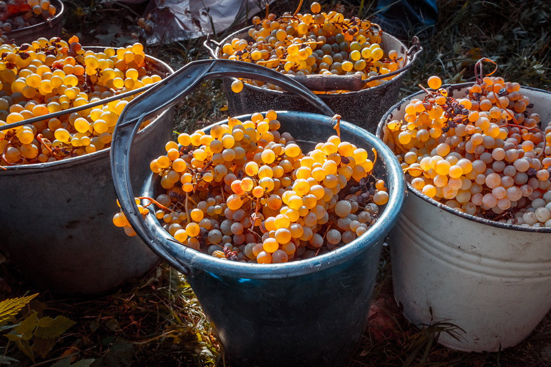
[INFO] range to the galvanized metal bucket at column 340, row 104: 943 millimeters
